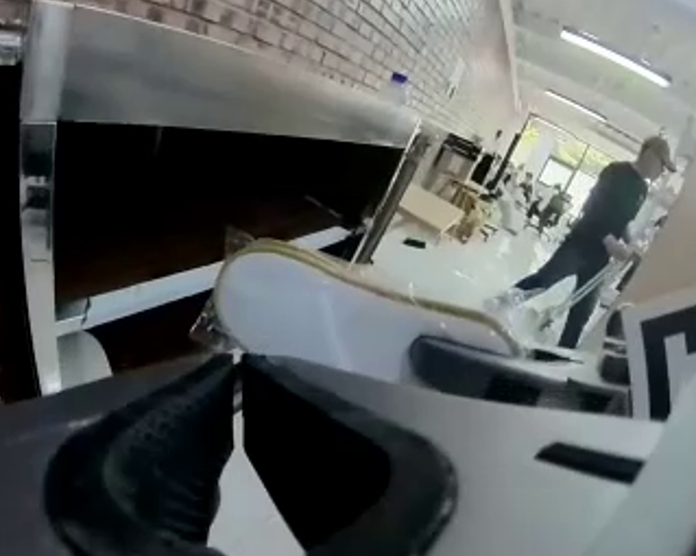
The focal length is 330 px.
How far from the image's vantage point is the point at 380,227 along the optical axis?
0.963 m

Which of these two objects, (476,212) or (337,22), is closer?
(337,22)

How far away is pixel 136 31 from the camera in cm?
14.4

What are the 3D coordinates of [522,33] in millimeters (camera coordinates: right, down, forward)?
(2595, -3024, 3724)

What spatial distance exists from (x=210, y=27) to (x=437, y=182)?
138.92 inches

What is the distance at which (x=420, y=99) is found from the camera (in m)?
2.147

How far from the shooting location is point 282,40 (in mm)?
861

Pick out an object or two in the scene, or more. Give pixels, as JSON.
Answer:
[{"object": "slipper", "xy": [330, 304]}]

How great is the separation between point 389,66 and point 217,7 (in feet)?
3.786

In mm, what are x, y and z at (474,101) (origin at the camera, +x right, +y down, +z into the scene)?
(1584, -1944, 3597)

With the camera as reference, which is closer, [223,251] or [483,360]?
[483,360]

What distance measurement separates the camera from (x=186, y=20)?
1.854ft

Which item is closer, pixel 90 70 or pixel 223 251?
pixel 90 70

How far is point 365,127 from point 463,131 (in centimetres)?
390.7

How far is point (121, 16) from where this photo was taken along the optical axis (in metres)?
0.130

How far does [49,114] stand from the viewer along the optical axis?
131 mm

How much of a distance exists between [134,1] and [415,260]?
9.864ft

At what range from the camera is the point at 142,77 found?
0.555ft
